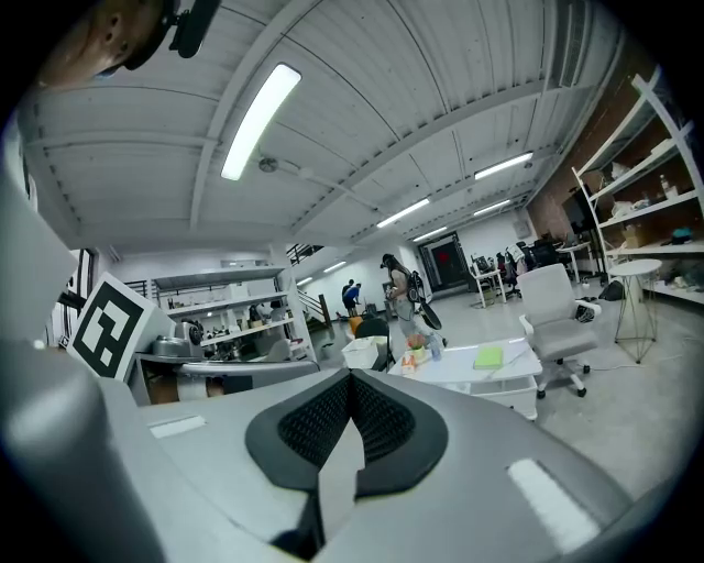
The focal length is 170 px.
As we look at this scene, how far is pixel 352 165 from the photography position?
2123 millimetres

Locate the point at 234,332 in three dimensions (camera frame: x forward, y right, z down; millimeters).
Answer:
(1751, -1437, 552)

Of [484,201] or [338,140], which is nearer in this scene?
[338,140]

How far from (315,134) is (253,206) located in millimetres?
1529

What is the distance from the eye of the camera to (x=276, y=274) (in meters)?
2.827

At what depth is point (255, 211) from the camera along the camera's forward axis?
248.9 centimetres

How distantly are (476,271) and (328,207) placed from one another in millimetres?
3475

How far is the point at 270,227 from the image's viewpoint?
2996mm

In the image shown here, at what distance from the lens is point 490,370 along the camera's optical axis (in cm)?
73.9

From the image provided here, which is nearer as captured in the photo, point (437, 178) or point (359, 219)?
point (437, 178)

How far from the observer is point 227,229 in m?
2.399

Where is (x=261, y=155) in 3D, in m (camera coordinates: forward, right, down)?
(1.497, -1.066, -1.548)

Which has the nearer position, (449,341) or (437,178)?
(449,341)

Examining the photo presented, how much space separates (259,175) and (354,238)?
3.305 m

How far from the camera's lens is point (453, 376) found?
844 millimetres

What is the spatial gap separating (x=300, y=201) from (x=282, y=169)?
0.800 meters

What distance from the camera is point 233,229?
8.140 ft

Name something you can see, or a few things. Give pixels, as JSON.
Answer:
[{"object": "table", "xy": [499, 373]}]
